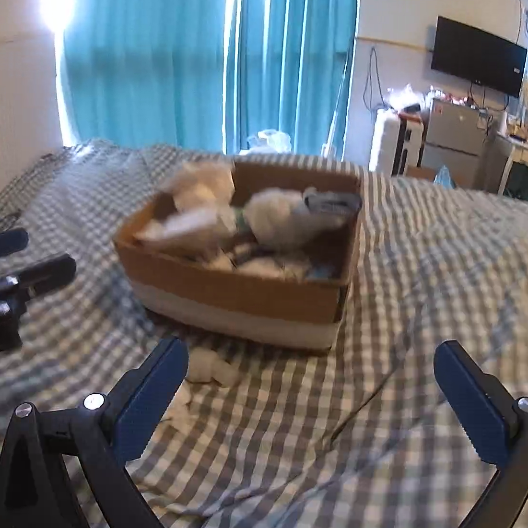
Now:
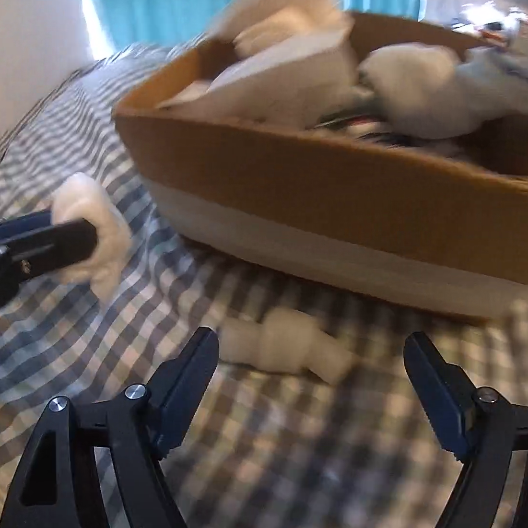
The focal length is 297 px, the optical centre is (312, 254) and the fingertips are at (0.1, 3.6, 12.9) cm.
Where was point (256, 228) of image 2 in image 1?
[187, 304]
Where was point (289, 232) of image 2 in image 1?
[202, 305]
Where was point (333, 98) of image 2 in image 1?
[221, 239]
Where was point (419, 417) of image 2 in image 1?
[277, 401]
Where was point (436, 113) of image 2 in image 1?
[280, 236]
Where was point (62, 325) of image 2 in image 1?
[62, 343]
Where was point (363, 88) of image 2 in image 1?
[243, 225]
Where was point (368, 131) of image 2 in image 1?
[245, 250]
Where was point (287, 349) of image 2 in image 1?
[201, 369]
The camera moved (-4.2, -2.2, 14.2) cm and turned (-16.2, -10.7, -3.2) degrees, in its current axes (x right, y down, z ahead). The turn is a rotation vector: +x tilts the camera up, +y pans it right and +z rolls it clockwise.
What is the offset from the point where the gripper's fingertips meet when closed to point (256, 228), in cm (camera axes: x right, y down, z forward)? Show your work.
Same point in image 1: (187, 304)
Lens distortion: too large to triangulate
Estimated depth ≈ 13.0 cm
Right of the camera = (x − centre x) × depth / focal length = (256 − 312) × 13.0 / 297 = -2.5 cm
Down from the camera = (y − centre y) × depth / focal length = (228 − 254) × 13.0 / 297 = -1.1 cm
Offset = (right, down, depth) − fingertips = (-2.5, -1.1, 13.0) − (0.1, 3.6, 12.9) = (-2.6, -4.7, 0.1) cm
Between the fingers? no
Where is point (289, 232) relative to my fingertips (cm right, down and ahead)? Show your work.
Same point in image 1: (202, 305)
Lens distortion: too large to triangulate
Estimated depth ≈ 12.3 cm
Right of the camera = (x − centre x) × depth / focal length = (289 − 312) × 12.3 / 297 = -1.0 cm
Down from the camera = (y − centre y) × depth / focal length = (232 − 254) × 12.3 / 297 = -0.9 cm
Offset = (right, down, depth) − fingertips = (-1.0, -0.9, 12.3) − (0.1, 3.6, 12.9) = (-1.1, -4.5, -0.6) cm
Between the fingers? no
